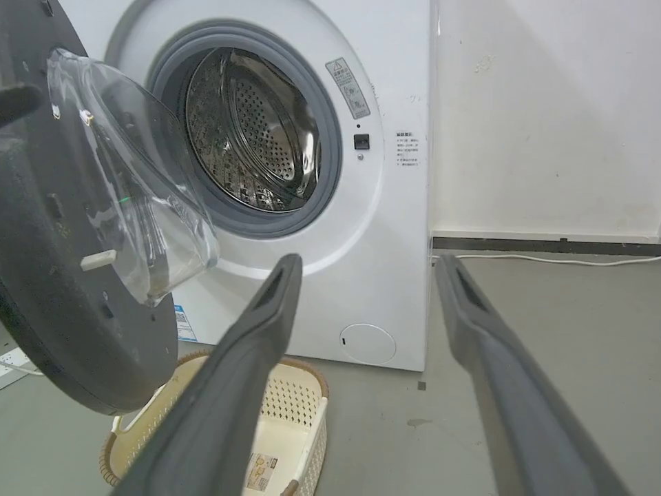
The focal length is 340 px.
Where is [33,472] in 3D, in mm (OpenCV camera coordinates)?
(-547, 413, 636)

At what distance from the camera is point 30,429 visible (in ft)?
2.37

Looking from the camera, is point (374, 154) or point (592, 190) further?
point (592, 190)

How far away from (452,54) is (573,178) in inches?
18.94

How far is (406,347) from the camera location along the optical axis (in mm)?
644

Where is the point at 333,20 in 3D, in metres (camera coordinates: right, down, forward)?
(0.004, -0.281, 0.410)

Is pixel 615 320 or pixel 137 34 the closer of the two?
pixel 137 34

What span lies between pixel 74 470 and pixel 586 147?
1348 mm

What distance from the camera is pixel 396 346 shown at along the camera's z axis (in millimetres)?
649

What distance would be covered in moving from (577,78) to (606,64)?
0.224 ft

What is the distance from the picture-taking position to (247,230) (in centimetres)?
64.2

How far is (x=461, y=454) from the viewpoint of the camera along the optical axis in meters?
0.55

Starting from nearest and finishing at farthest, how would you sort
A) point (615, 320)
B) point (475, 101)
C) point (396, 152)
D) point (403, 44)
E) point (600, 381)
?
point (403, 44) → point (396, 152) → point (600, 381) → point (615, 320) → point (475, 101)

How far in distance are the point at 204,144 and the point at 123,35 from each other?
221 mm

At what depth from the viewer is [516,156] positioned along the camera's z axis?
90.2 cm

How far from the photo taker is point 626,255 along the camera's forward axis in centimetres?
92.4

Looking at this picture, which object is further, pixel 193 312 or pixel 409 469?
pixel 193 312

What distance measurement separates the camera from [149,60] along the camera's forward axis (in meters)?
0.54

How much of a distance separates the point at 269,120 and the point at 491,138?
0.61m

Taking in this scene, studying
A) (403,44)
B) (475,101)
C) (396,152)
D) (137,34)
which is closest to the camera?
(403,44)

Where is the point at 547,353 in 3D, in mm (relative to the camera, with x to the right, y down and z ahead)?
(471, 229, 693)

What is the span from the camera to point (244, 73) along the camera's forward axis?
0.76 m

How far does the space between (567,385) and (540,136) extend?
63.0 cm
